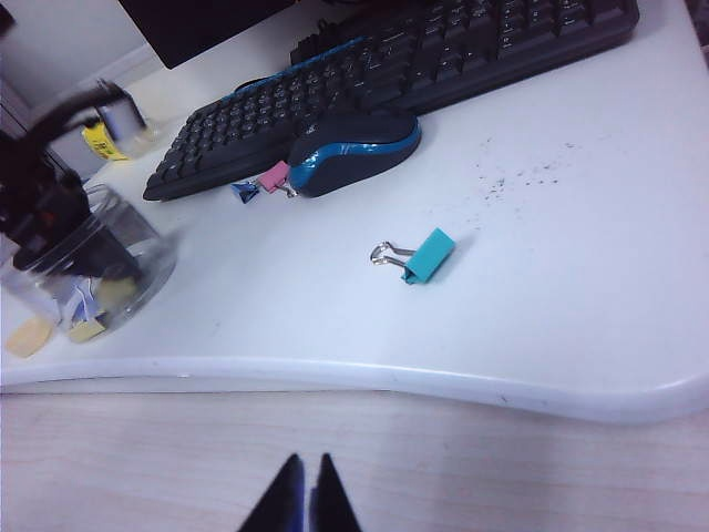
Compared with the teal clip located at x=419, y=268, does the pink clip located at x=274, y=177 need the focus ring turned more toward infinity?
Yes
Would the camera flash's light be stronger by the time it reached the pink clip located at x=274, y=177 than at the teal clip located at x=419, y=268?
No
